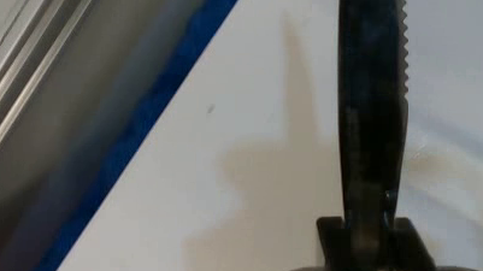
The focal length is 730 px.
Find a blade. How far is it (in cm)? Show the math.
Pixel: (372, 41)
Opposite edges: (339, 57), (405, 57)
Apparent span = 405 − 339 = 66 px
Physical span ≈ 1.4 cm
Depth = focal length × physical span ÷ apparent span = 730 × 1.4 ÷ 66 = 15.5 cm
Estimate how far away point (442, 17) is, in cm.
40.9
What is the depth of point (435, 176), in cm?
39.9
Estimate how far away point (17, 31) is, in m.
0.506
